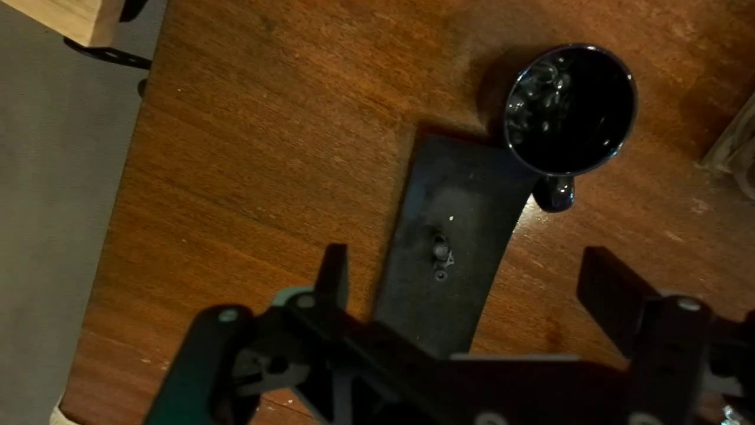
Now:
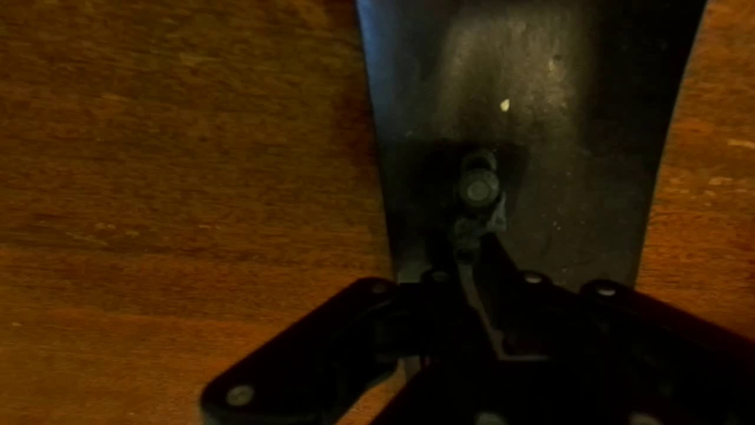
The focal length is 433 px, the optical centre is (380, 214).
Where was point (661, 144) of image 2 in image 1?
[503, 252]
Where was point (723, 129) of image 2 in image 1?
[531, 255]
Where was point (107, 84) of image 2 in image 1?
[299, 156]
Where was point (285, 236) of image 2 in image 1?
[340, 240]
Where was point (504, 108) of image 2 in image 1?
[450, 219]
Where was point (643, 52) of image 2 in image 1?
[502, 217]
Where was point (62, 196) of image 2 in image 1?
[250, 190]
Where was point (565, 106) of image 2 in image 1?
[472, 227]
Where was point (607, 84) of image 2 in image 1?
[489, 223]
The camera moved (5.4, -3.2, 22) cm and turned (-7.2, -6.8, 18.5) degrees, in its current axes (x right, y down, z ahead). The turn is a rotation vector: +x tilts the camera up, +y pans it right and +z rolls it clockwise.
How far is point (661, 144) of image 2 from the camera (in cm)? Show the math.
In image 1: (503, 252)
Lens distortion: small
Without the rotation = (503, 252) rotated by (7.2, 6.8, -18.5) degrees = (558, 147)
Parallax in x = 558 - 661 = -103 px
Pixels from centre = 558 - 380 = 178 px
Depth = (focal length × move right - pixels from centre × move ahead) / parallax = (433 × 5.4 - 178 × 22) / (-103) = (2338.2 - 3916) / (-103) = -1577.8 / (-103) = 15.3 cm
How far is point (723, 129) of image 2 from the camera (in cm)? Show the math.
In image 1: (531, 255)
Lens distortion: small
Without the rotation = (531, 255) rotated by (7.2, 6.8, -18.5) degrees = (588, 141)
Parallax in x = 588 - 723 = -135 px
Pixels from centre = 588 - 380 = 208 px
Depth = (focal length × move right - pixels from centre × move ahead) / parallax = (433 × 5.4 - 208 × 22) / (-135) = (2338.2 - 4576) / (-135) = -2237.8 / (-135) = 16.6 cm
